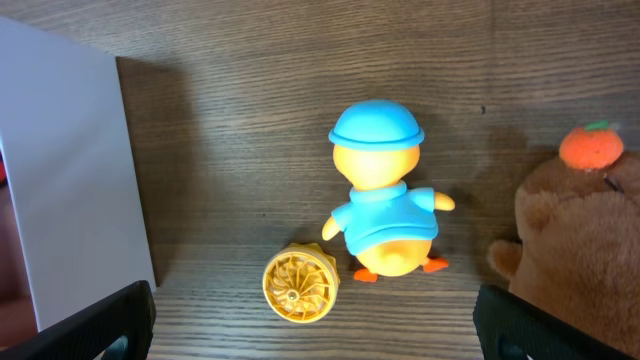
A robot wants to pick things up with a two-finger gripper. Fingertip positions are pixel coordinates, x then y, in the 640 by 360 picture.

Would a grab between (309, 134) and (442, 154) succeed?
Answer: Yes

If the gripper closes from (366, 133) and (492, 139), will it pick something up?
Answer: No

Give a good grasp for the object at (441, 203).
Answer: [[323, 170], [464, 191]]

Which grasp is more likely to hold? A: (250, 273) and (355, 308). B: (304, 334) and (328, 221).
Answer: A

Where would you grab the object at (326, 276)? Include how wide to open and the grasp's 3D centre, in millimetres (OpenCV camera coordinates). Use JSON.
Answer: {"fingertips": [[262, 249], [348, 305]], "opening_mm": 72, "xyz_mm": [-9, 70, 230]}

